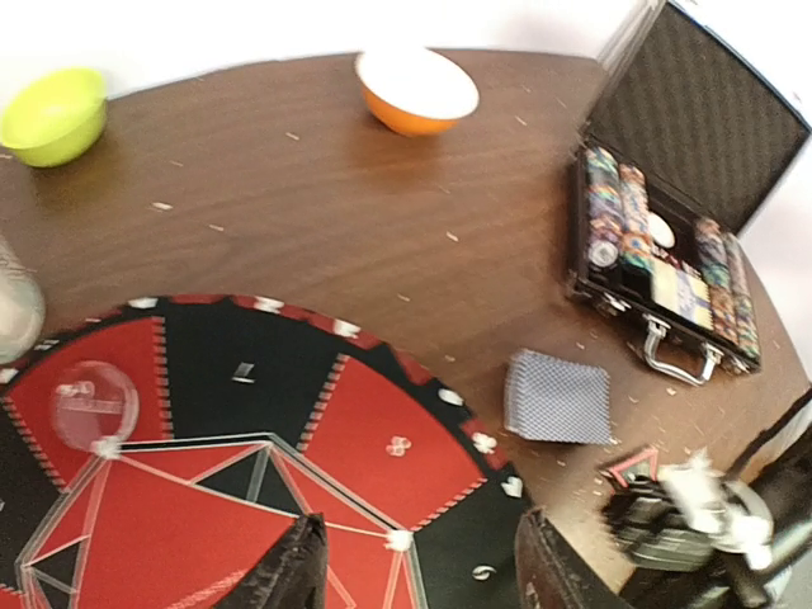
### If you push the shiny metal handle sideways from its left side, as seen from the camera, does it move toward the gripper or away from the gripper?
Away from the gripper

### If the camera rolled a half turn around its lens axis, which side of the image would the shiny metal handle be on, right or left?
Left

